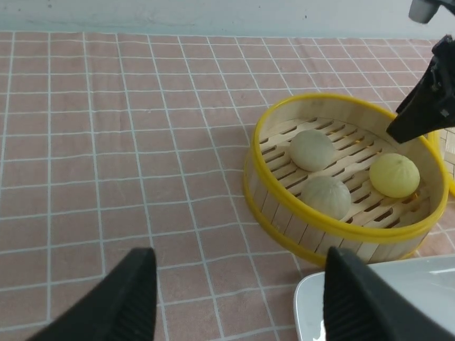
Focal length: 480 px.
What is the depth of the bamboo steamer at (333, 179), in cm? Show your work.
True size: about 20.7 cm
Edges: (250, 150), (439, 218)
Size in the image = sqrt((439 - 250)^2 + (218 - 150)^2) = 201 px
Depth = focal length * true size / size in the image = 480 * 20.7 / 201 = 49.4 cm
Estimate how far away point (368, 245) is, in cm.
47.1
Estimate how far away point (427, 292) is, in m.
0.493
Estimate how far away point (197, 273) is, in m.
0.468
